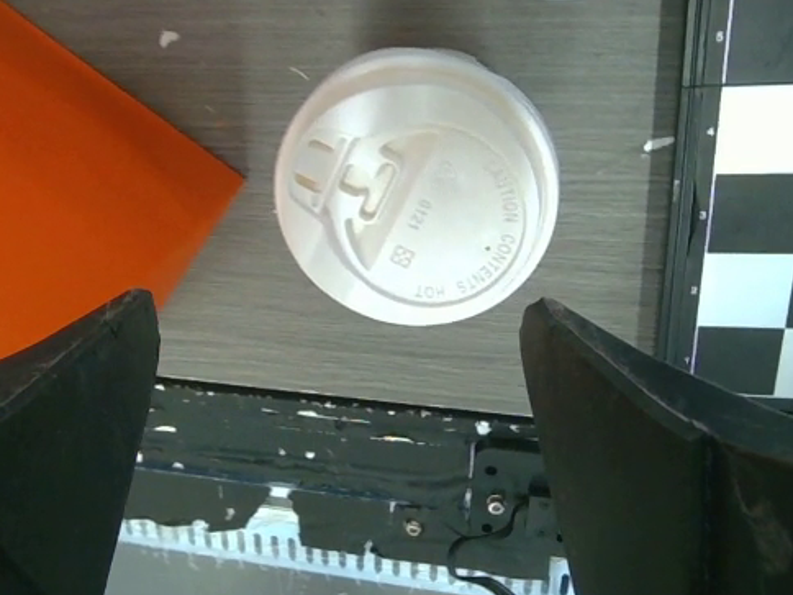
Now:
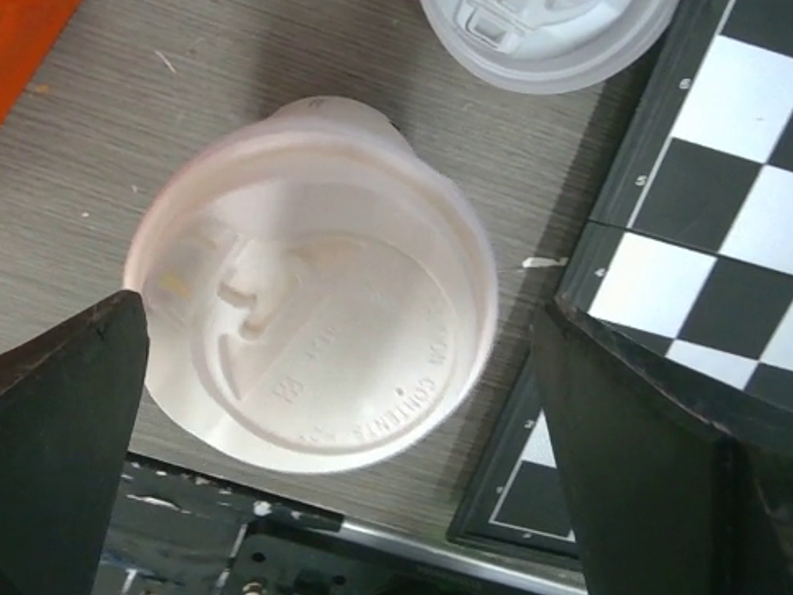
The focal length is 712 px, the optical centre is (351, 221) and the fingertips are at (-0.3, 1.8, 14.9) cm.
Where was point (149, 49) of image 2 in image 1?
[286, 68]
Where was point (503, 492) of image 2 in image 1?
[692, 358]
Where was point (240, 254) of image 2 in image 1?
[350, 155]
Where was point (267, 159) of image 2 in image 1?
[354, 81]
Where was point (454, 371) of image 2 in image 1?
[526, 225]
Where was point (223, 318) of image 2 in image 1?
[346, 206]
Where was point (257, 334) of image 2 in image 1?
[372, 216]
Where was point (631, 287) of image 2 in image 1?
[746, 135]
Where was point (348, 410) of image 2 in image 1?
[450, 269]
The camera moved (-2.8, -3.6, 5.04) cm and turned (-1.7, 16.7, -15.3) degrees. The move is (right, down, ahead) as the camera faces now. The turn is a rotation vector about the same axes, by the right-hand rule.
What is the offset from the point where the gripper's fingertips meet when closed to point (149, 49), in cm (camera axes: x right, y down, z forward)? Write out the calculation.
Same point in image 1: (286, 68)
Lens distortion: small
Corrected for the turn = (286, 68) rotated by (1.7, -16.7, 15.3) degrees = (116, -6)
Disparity in y = -6 − 49 = -55 px
Pixels from centre = -6 − 221 = -227 px
Depth = (focal length × move down − pixels from centre × move ahead) ÷ disparity = (712 × (-3.6) − (-227) × 5.04) ÷ (-55) = (-2563.2 − (-1144.08)) ÷ (-55) = -1419.12 ÷ (-55) = 25.8 cm
Right of the camera = (x − centre x) × depth ÷ focal length = (149 − 351) × 25.8 ÷ 712 = -7.3 cm
Down from the camera = (y − centre y) × depth ÷ focal length = (49 − 221) × 25.8 ÷ 712 = -6.2 cm
From the fingertips = (right, down, depth) − fingertips = (-7.3, -6.2, 25.8) − (-0.3, 1.8, 14.9) = (-7.0, -8.0, 10.9) cm
Would closing now pinch that exact spot? no
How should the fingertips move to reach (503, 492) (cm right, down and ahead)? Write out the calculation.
Same point in image 1: (692, 358)
Lens distortion: small
Corrected for the turn = (692, 358) rotated by (1.7, -16.7, 15.3) degrees = (423, 378)
Disparity in y = 378 − 492 = -114 px
Pixels from centre = 378 − 221 = 157 px
Depth = (focal length × move down − pixels from centre × move ahead) ÷ disparity = (712 × (-3.6) − 157 × 5.04) ÷ (-114) = (-2563.2 − 791.28) ÷ (-114) = -3354.48 ÷ (-114) = 29.4 cm
Right of the camera = (x − centre x) × depth ÷ focal length = (503 − 351) × 29.4 ÷ 712 = 6.3 cm
Down from the camera = (y − centre y) × depth ÷ focal length = (492 − 221) × 29.4 ÷ 712 = 11.2 cm
From the fingertips = (right, down, depth) − fingertips = (6.3, 11.2, 29.4) − (-0.3, 1.8, 14.9) = (6.6, 9.4, 14.5) cm
Would closing now pinch that exact spot? no
